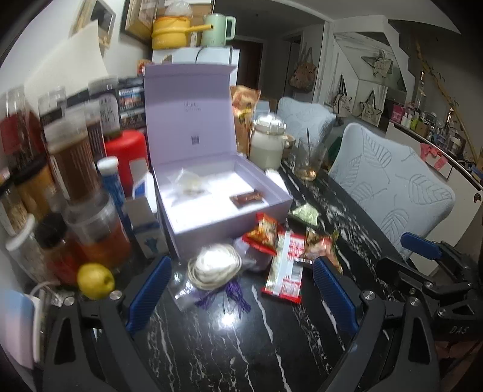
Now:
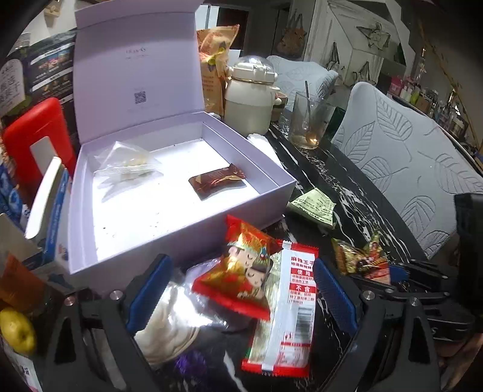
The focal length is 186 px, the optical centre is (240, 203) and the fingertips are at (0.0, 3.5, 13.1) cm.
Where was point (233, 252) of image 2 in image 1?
[260, 223]
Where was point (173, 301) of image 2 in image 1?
[227, 250]
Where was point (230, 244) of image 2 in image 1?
[259, 220]
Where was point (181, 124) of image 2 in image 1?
[222, 160]
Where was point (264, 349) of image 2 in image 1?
[274, 282]
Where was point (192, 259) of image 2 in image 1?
[235, 235]
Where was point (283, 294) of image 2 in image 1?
[284, 256]
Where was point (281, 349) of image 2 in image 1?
[283, 283]
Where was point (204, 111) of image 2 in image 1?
[237, 153]
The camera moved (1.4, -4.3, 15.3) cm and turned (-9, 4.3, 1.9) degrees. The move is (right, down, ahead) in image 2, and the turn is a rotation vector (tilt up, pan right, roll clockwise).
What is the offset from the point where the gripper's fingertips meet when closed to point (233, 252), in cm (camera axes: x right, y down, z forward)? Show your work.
In image 1: (260, 223)
Lens distortion: small
With the camera's turn undone = (260, 223) rotated by (9, -4.3, -1.9) degrees = (246, 193)
Disparity in y = 193 − 252 = -59 px
Pixels from centre = 193 − 203 = -10 px
Depth = (focal length × move down − pixels from centre × move ahead) / disparity = (186 × (-4.3) − (-10) × 15.3) / (-59) = (-799.8 − (-153)) / (-59) = -646.8 / (-59) = 11.0 cm
Right of the camera = (x − centre x) × depth / focal length = (233 − 240) × 11.0 / 186 = -0.4 cm
Down from the camera = (y − centre y) × depth / focal length = (252 − 203) × 11.0 / 186 = 2.9 cm
From the fingertips = (right, down, depth) − fingertips = (-0.4, 2.9, 11.0) − (0.0, 3.5, 13.1) = (-0.4, -0.6, -2.1) cm
If I closed now, would that point be between the fingertips? maybe
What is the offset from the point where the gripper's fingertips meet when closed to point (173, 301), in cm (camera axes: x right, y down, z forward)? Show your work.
In image 1: (227, 250)
Lens distortion: too large to triangulate
Depth by eye ≈ 11.5 cm
Right of the camera ≈ -4.9 cm
Down from the camera ≈ 7.1 cm
From the fingertips = (right, down, depth) − fingertips = (-4.9, 7.1, 11.5) − (0.0, 3.5, 13.1) = (-4.9, 3.6, -1.6) cm
If I closed now, would that point be between the fingertips? no
